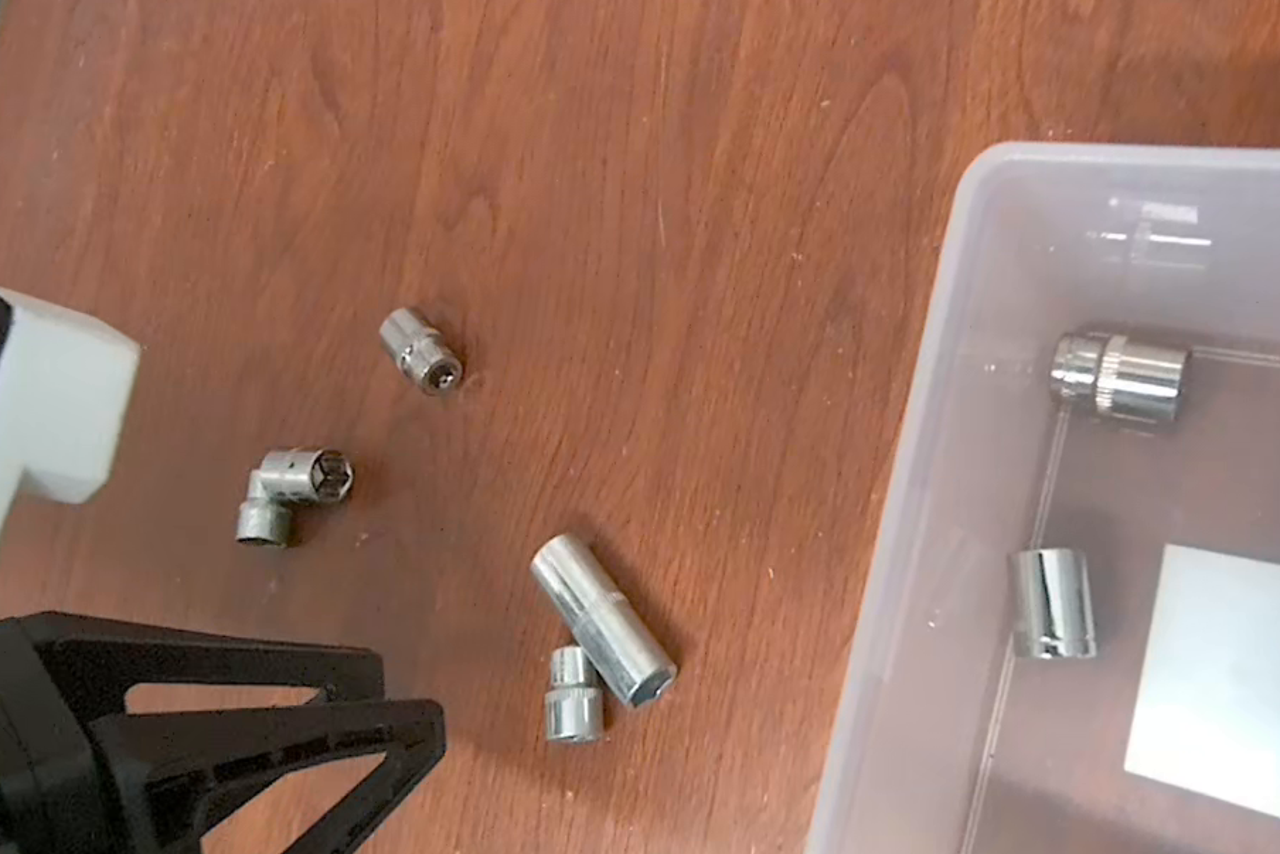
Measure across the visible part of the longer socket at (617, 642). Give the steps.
Physical span ≈ 5.0 cm
Opposite edges: (545, 545), (657, 696)
Span in the image = sqrt((657 - 545)^2 + (696 - 545)^2) = 188 px
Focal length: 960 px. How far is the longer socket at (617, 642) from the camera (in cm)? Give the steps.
Depth = focal length * physical span / span in the image = 960 * 5.0 / 188 = 25.5 cm
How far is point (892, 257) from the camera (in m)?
0.240
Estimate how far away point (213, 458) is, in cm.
37.0
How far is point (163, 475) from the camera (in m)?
0.384
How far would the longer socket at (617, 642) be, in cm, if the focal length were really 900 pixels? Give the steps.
Depth = focal length * physical span / span in the image = 900 * 5.0 / 188 = 23.9 cm
